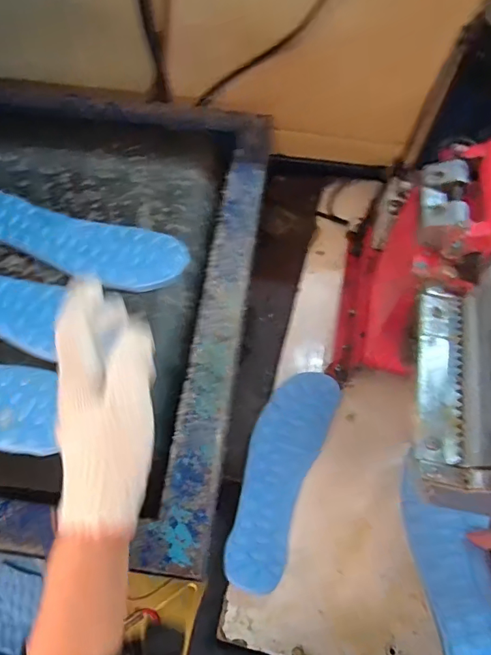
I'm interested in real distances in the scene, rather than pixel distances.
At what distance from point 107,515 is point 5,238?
408 millimetres

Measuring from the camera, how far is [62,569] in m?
0.249

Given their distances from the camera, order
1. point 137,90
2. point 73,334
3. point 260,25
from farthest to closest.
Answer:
point 137,90, point 260,25, point 73,334

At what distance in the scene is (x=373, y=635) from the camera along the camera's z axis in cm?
41.4

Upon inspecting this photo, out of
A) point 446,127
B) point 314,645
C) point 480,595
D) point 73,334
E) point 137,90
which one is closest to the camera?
point 73,334

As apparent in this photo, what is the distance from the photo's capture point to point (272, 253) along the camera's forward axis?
711 mm

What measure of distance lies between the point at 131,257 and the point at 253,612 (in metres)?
0.403

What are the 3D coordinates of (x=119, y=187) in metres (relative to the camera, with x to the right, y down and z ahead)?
(-0.157, -0.164, 0.600)

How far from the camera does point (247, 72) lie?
658 millimetres

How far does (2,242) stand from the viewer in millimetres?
543

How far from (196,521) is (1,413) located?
0.217 metres

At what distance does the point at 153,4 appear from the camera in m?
0.598

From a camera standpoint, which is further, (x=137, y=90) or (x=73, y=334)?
(x=137, y=90)

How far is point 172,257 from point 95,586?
1.218 feet

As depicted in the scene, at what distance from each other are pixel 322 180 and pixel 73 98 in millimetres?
378

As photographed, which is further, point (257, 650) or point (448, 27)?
point (448, 27)

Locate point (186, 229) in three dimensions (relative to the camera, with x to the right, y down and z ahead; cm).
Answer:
(-7.2, -10.9, 57.2)

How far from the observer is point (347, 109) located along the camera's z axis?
65.2 cm

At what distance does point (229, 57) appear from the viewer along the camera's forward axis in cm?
64.6

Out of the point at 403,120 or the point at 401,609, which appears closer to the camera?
the point at 401,609

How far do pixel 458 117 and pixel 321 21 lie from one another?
0.217m

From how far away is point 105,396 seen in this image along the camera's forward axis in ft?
0.868

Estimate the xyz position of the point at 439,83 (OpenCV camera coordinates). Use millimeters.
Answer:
(193, -234, 513)
